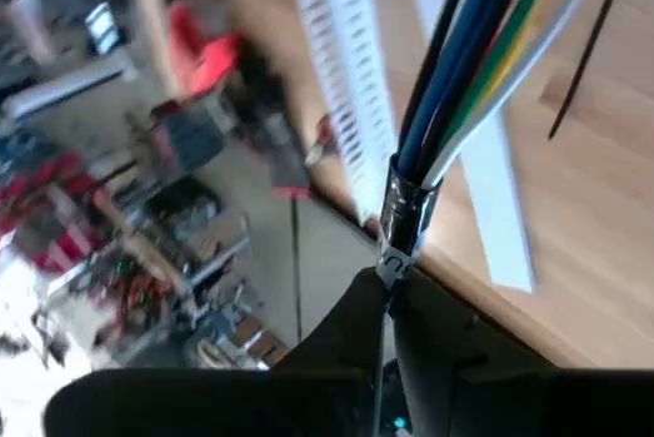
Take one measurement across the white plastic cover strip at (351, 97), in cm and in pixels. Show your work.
Real span ≈ 6.8 cm
Edges: (327, 104), (386, 89)
Span in pixels = √((386 − 327)² + (104 − 89)²) = 61 px
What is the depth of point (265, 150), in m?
0.675
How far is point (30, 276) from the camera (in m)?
3.595
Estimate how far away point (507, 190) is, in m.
0.412
